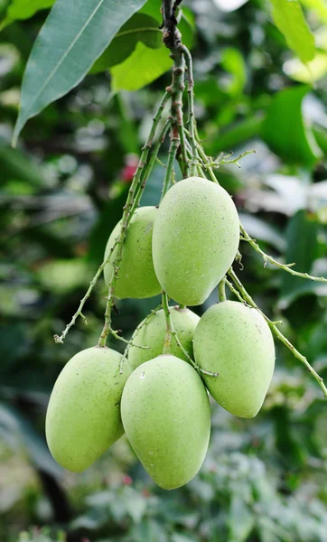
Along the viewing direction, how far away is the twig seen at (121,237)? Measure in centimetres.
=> The twig seen at (121,237) sits about 71.1 cm away.
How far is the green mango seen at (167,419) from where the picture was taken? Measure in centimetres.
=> It's about 64.3 cm away.
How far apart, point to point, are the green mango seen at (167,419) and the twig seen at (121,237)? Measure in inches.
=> Close to 6.3 in.
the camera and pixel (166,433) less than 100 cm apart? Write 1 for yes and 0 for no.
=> 1
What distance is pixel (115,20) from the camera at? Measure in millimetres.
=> It's roughly 676 mm from the lens.
